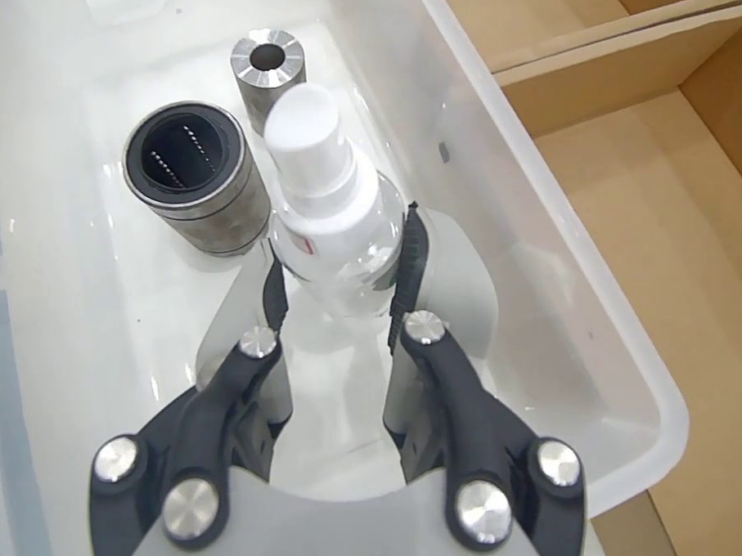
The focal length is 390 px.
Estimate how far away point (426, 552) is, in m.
0.05
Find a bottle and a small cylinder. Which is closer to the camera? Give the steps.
Bottle: pixel (308, 144), depth: about 7.7 cm
Small cylinder: pixel (267, 60), depth: about 20.0 cm
Depths: 7.7 < 20.0
Closer to the camera: bottle
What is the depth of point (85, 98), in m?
0.24
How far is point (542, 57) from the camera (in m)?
0.18
